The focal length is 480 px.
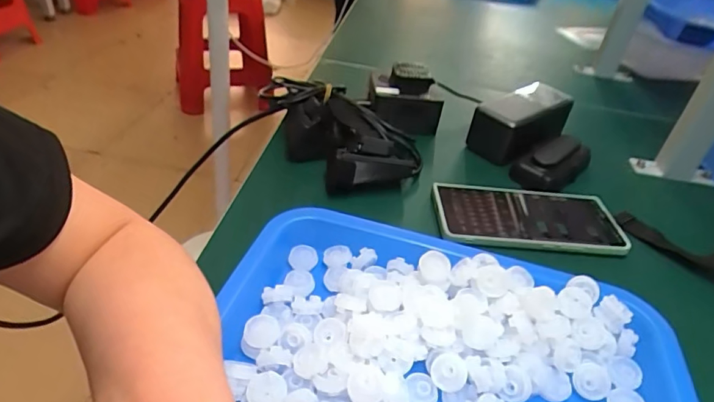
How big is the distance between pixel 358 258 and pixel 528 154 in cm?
22.7

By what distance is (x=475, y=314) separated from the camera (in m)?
0.299

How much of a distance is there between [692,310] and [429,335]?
219 mm

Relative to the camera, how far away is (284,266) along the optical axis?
0.349 metres

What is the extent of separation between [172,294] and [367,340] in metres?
0.111

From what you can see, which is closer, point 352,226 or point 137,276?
point 137,276

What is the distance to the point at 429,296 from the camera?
30.6cm

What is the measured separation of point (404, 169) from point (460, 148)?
9.8 cm

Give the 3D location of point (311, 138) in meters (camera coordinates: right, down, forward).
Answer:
(-0.043, -0.059, 0.449)

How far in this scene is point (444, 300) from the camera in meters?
0.303

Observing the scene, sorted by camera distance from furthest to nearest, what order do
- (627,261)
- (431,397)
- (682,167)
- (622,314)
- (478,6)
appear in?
1. (478,6)
2. (682,167)
3. (627,261)
4. (622,314)
5. (431,397)

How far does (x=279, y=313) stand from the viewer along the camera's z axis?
31.1 cm

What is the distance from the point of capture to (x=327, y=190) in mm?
454

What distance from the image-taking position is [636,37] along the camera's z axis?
68.3 centimetres

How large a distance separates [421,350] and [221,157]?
1065mm

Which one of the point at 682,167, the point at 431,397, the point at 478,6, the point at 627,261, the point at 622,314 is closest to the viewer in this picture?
the point at 431,397

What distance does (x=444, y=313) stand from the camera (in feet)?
0.970

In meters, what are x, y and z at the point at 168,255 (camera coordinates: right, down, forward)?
(-0.109, 0.031, 0.274)

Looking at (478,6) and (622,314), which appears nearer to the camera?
(622,314)

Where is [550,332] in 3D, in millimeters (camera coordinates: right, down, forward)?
(121, 82, 298)

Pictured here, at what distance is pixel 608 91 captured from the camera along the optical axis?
27.01 inches

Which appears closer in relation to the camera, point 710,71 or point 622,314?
point 622,314

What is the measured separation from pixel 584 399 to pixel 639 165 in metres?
0.326
